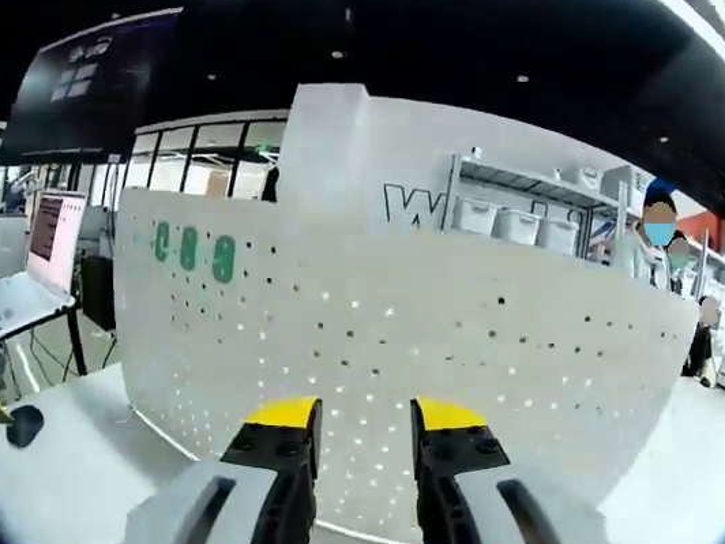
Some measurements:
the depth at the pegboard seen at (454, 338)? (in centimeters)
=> About 19.8 centimeters.
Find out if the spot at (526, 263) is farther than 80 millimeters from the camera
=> yes
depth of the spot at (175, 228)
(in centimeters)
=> It's about 25.7 centimeters away.
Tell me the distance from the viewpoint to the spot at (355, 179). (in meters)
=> Close to 2.709 meters.
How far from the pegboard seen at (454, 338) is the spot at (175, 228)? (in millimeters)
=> That's roughly 288 millimeters.
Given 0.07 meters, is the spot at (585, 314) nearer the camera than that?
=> no
